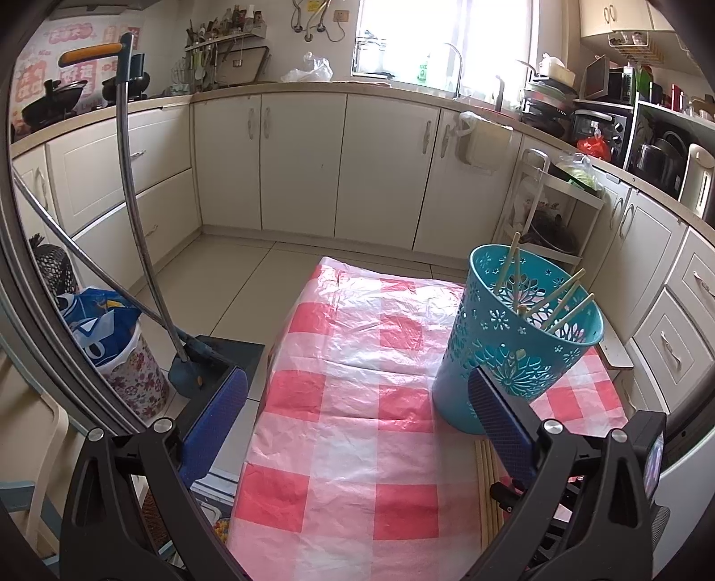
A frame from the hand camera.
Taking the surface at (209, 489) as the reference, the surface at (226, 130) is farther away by 0.577 m.
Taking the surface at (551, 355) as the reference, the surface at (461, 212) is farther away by 0.987 m.
